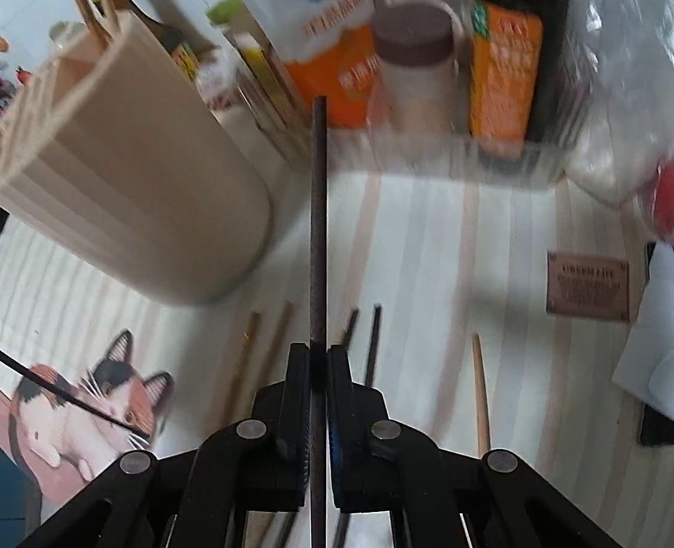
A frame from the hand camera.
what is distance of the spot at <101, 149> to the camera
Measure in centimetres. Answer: The spot at <101, 149> sits about 15.7 centimetres away.
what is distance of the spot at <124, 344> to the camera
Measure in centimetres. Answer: The spot at <124, 344> sits about 31.8 centimetres away.
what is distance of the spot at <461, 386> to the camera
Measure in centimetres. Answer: The spot at <461, 386> sits about 23.9 centimetres away.
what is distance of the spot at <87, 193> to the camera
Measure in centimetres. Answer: The spot at <87, 193> sits about 16.7 centimetres away.
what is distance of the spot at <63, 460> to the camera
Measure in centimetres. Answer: The spot at <63, 460> sits about 28.7 centimetres away.
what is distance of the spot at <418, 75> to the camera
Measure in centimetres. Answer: The spot at <418, 75> sits about 21.9 centimetres away.
